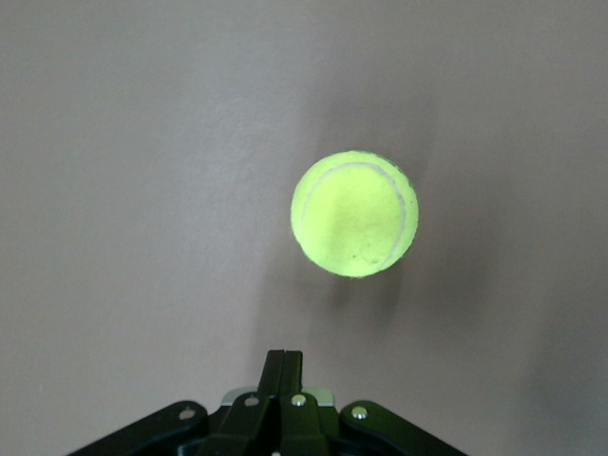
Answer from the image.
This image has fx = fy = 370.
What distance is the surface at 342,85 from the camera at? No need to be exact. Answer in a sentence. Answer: The surface at 342,85 appears at a camera distance of 216 mm.
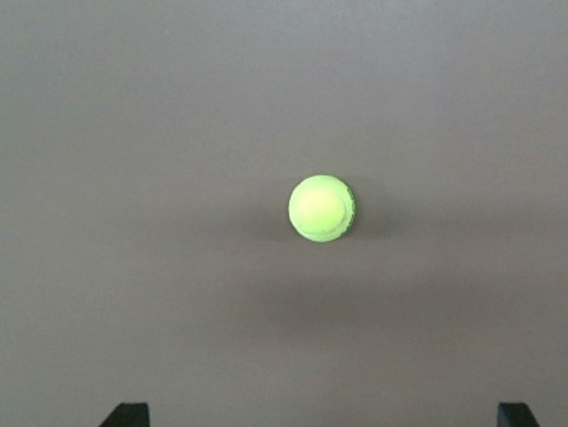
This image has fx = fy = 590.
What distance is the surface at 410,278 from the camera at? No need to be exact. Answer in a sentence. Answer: The surface at 410,278 appears at a camera distance of 624 mm.
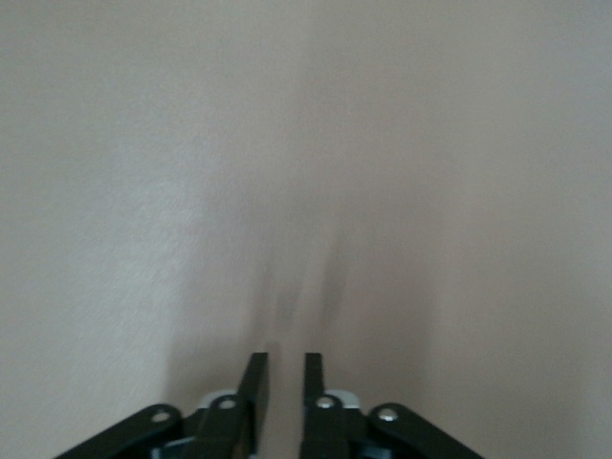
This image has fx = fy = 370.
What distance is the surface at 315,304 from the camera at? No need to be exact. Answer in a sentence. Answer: The surface at 315,304 appears at a camera distance of 177 mm.
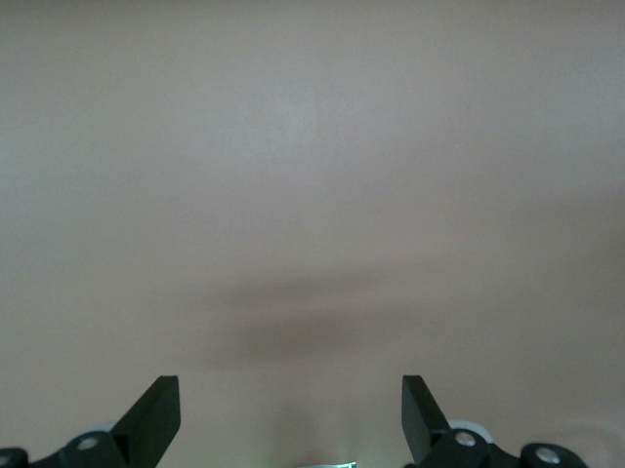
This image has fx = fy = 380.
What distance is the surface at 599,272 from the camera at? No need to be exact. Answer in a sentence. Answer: The surface at 599,272 appears at a camera distance of 645 mm.
